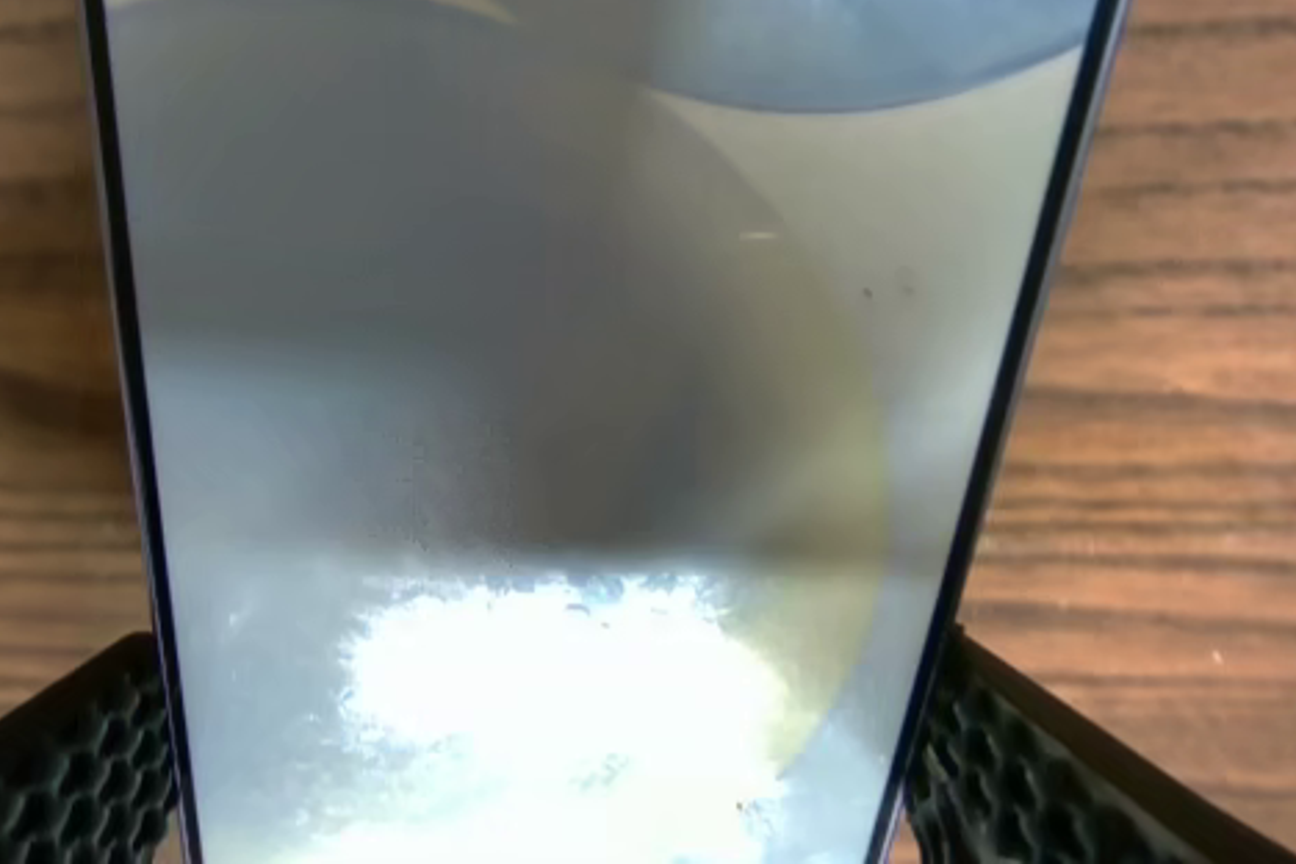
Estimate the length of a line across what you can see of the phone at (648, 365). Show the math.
Actual size: about 7.5 cm
Edge pixels: (123, 365), (1020, 365)
Size in the image = 1020 - 123 = 897 px
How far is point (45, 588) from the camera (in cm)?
10.7
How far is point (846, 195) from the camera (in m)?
0.069
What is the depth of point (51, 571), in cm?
10.6
